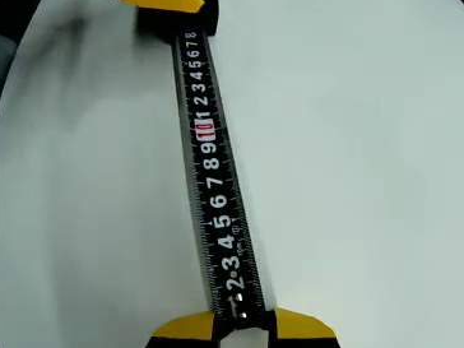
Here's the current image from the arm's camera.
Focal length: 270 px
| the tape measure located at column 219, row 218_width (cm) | 2 |
